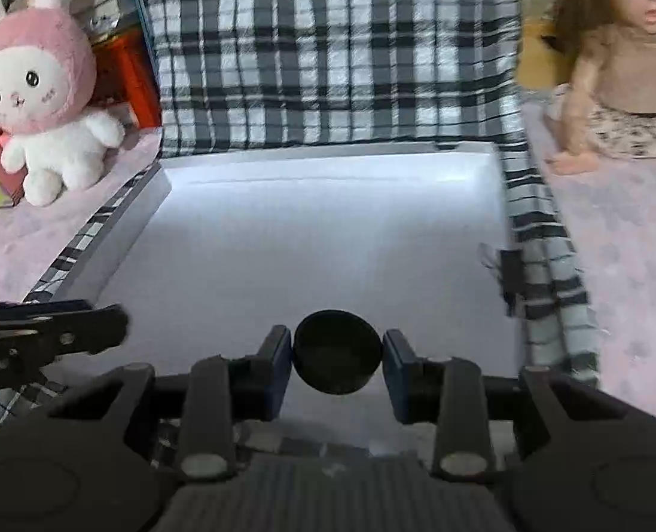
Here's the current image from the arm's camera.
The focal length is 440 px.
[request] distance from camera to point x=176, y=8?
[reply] Approx. 15.7 inches
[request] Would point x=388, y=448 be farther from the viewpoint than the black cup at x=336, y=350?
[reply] Yes
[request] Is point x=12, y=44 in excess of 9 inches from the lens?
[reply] Yes
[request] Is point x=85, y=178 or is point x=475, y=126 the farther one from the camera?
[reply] Point x=85, y=178
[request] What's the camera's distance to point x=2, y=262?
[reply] Approx. 15.7 inches
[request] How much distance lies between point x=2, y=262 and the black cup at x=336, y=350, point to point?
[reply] Approx. 17.4 inches
